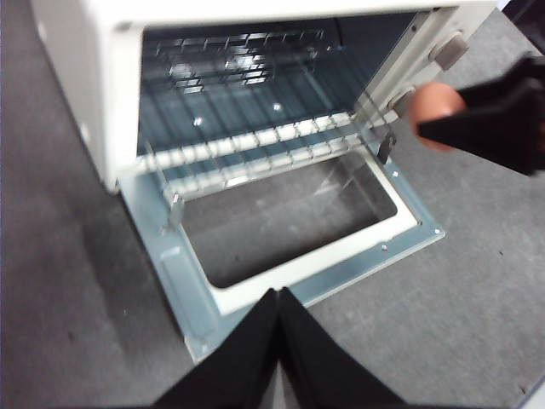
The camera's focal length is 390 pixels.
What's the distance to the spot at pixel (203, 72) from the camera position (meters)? 0.445
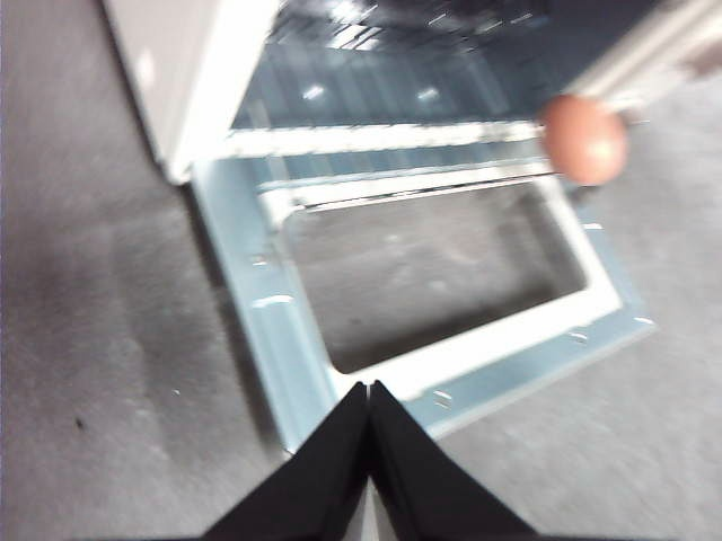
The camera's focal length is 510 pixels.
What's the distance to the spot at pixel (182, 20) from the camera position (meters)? 0.195
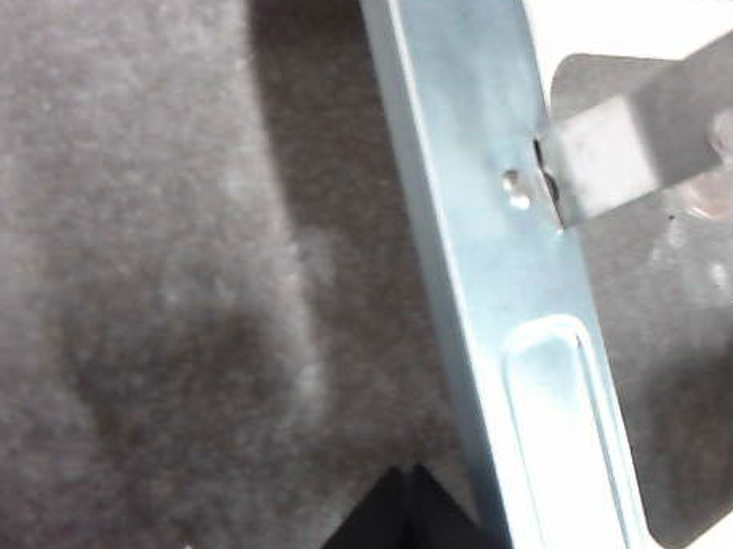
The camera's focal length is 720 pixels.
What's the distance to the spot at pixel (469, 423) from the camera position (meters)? 0.097
